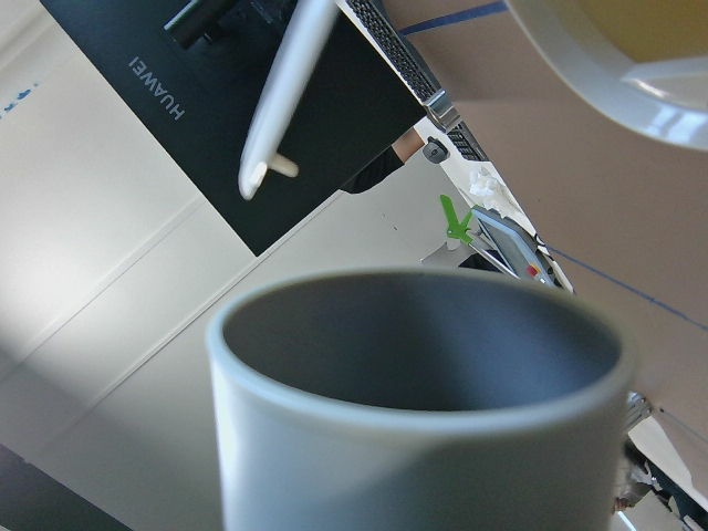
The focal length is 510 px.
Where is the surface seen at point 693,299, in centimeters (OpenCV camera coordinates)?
(35.3, 3.7, 53.4)

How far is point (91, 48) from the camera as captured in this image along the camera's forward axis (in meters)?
0.720

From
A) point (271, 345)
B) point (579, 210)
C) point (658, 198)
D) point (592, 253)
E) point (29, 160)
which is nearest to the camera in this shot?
point (271, 345)

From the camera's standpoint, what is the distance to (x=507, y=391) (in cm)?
12.5

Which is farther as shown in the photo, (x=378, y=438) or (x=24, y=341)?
(x=24, y=341)

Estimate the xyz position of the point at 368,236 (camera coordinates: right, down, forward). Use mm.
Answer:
(73, -149, 2770)

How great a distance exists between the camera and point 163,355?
271.3cm

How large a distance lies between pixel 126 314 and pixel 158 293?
0.640 ft

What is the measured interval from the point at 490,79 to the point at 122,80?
50.7 centimetres

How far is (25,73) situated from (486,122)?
229.7cm

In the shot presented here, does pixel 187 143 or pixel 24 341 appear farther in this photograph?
pixel 24 341

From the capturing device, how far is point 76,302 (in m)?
2.541

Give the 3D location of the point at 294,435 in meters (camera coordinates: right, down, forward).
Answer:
(-0.008, 0.024, 0.071)

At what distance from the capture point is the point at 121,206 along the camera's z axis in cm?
245.5

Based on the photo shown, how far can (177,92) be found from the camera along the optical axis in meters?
0.718

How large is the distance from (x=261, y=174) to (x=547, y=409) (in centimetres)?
65.1

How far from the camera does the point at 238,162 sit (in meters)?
0.716

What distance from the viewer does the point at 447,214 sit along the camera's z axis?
1464 millimetres

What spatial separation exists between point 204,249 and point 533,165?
2.206 m

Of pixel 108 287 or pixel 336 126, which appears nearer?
pixel 336 126

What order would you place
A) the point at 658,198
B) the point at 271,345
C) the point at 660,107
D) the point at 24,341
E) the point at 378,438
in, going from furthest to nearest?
the point at 24,341 > the point at 658,198 > the point at 660,107 > the point at 271,345 > the point at 378,438

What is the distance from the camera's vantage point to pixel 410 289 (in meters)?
0.129

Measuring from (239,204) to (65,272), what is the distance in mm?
2172
